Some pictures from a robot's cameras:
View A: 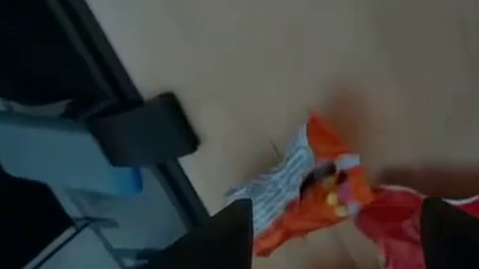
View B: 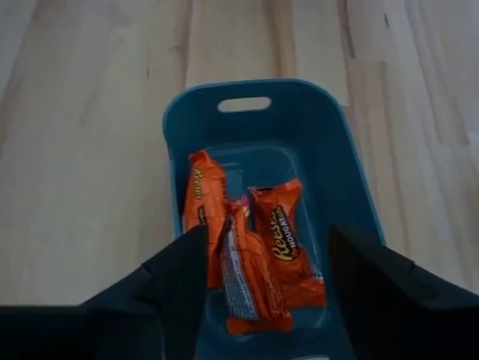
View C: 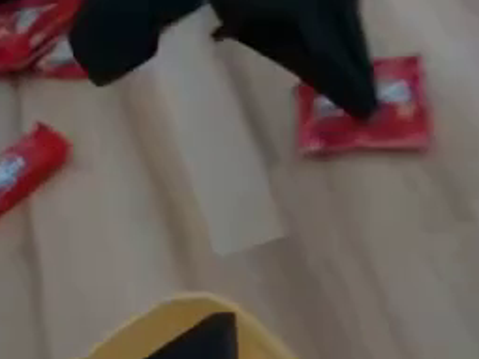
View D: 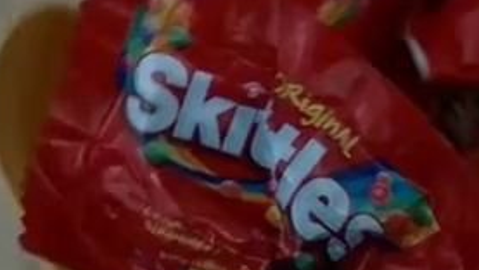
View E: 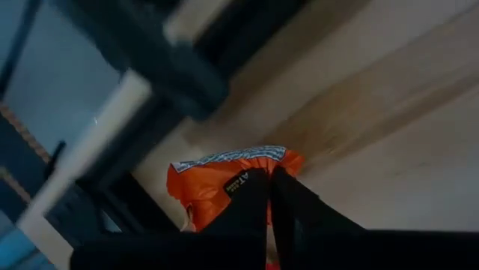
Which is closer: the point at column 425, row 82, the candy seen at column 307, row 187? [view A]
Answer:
The point at column 425, row 82
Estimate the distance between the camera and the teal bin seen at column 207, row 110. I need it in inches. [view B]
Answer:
8.1 inches
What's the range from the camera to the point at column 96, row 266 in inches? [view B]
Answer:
7.9 inches
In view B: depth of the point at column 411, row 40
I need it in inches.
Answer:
12.0 inches
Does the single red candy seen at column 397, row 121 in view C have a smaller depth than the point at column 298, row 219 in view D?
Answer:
No
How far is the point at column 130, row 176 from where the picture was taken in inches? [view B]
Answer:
8.9 inches
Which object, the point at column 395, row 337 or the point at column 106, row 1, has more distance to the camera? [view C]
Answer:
The point at column 395, row 337
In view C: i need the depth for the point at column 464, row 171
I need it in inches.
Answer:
13.3 inches
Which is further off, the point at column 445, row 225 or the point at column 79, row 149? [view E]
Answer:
The point at column 79, row 149
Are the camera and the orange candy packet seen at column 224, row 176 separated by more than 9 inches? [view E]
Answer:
No
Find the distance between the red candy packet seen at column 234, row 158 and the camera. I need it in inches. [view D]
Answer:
4.0 inches
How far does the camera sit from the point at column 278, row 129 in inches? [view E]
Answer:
4.9 inches
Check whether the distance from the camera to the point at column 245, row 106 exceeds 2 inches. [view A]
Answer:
Yes
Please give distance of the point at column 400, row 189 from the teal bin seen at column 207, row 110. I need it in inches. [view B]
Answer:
6.0 inches
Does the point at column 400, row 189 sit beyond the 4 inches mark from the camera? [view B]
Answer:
Yes
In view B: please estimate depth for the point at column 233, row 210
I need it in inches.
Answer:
7.4 inches
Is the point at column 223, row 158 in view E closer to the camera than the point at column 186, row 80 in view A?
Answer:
Yes
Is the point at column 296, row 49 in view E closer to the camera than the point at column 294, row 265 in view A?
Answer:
Yes
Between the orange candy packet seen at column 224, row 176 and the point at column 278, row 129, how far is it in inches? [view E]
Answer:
1.4 inches
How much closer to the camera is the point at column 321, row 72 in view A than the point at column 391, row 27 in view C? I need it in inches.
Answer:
12.1 inches
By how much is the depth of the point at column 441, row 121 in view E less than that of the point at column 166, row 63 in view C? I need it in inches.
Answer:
13.6 inches
